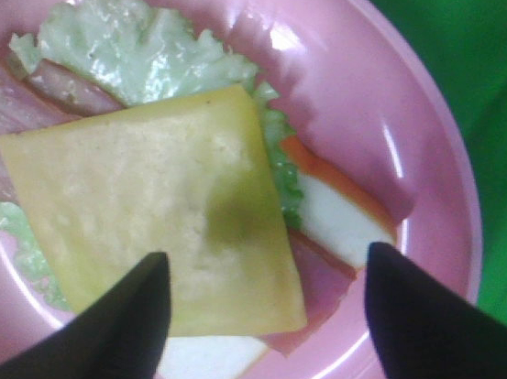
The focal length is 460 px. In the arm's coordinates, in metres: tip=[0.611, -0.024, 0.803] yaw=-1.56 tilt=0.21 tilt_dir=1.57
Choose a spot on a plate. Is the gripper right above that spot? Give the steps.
Plate: pixel (361, 100)
Spot straight below the gripper: (272, 244)
Gap right in the picture ~ 0.022 m
Gap up in the picture ~ 0.038 m
Picture right, in the arm's axes = (cos(yaw), sin(yaw)) = (cos(-1.56), sin(-1.56)) = (0.011, -1.000)
Picture up, in the arm's axes = (-sin(yaw), cos(yaw)) = (1.000, 0.011)
Move = gap right * picture right + gap up * picture up = 0.022 * (0.011, -1.000) + 0.038 * (1.000, 0.011) = (0.038, -0.022) m
New position = tip + move = (0.611, -0.024) + (0.038, -0.022) = (0.649, -0.046) m
Distance to move = sqrt(0.038**2 + (-0.022)**2) = 0.044 m
Lined up (within 0.02 m)? 0.044 >= 0.02, so no
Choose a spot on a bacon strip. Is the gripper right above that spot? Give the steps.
Bacon strip: pixel (2, 107)
Spot straight below the gripper: (272, 244)
Gap right in the picture ~ -0.091 m
Gap up in the picture ~ 0.035 m
Picture right, in the arm's axes = (cos(yaw), sin(yaw)) = (cos(-1.56), sin(-1.56)) = (0.011, -1.000)
Picture up, in the arm's axes = (-sin(yaw), cos(yaw)) = (1.000, 0.011)
Move = gap right * picture right + gap up * picture up = -0.091 * (0.011, -1.000) + 0.035 * (1.000, 0.011) = (0.034, 0.091) m
New position = tip + move = (0.611, -0.024) + (0.034, 0.091) = (0.645, 0.067) m
Distance to move = sqrt(0.034**2 + 0.091**2) = 0.097 m
Lined up (within 0.02 m)? 0.097 >= 0.02, so no
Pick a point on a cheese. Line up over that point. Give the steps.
Cheese: pixel (167, 176)
Spot straight below the gripper: (272, 244)
Gap right in the picture ~ -0.033 m
Gap up in the picture ~ 0.018 m
Picture right, in the arm's axes = (cos(yaw), sin(yaw)) = (cos(-1.56), sin(-1.56)) = (0.011, -1.000)
Picture up, in the arm's axes = (-sin(yaw), cos(yaw)) = (1.000, 0.011)
Move = gap right * picture right + gap up * picture up = -0.033 * (0.011, -1.000) + 0.018 * (1.000, 0.011) = (0.018, 0.033) m
New position = tip + move = (0.611, -0.024) + (0.018, 0.033) = (0.629, 0.009) m
Distance to move = sqrt(0.018**2 + 0.033**2) = 0.038 m
Lined up before moving (within 0.02 m)? 0.038 >= 0.02, so no
